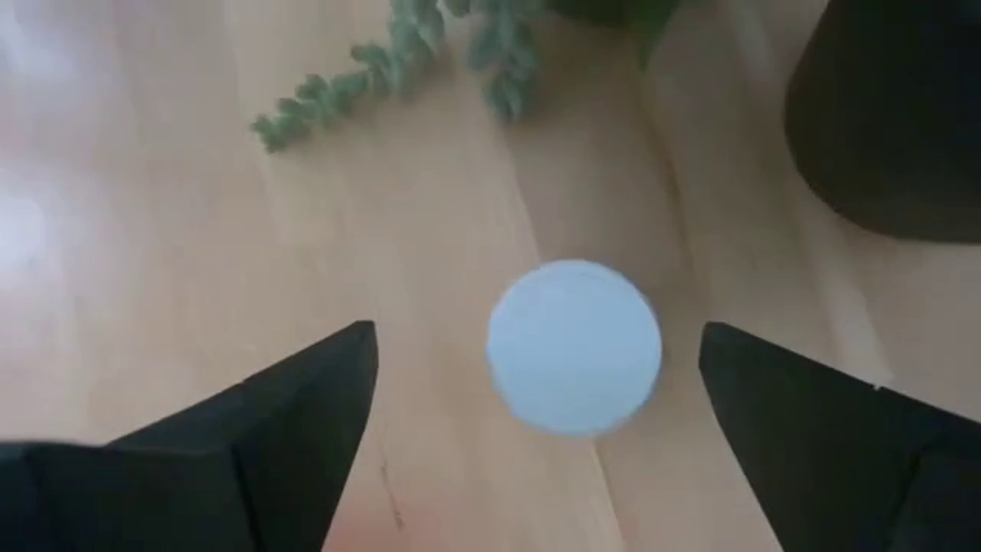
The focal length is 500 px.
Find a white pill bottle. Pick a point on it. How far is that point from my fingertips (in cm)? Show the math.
Where the fingertips would meet: at (538, 361), depth: about 10.9 cm
White pill bottle: at (575, 345), depth: about 8.8 cm
Ahead = object depth - fingertip depth = 8.8 - 10.9 = -2.1 cm
Right of the fingertips: about 0.5 cm
Down from the fingertips: about -0.6 cm
Distance = sqrt(ahead^2 + right^2 + down^2) = sqrt((-2.1)^2 + 0.5^2 + (-0.6)^2) = 2.2 cm
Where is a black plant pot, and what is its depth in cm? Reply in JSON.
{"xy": [898, 106], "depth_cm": 10.5}
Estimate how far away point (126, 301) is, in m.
0.184
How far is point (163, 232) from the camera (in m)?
0.184
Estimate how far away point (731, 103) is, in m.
0.156
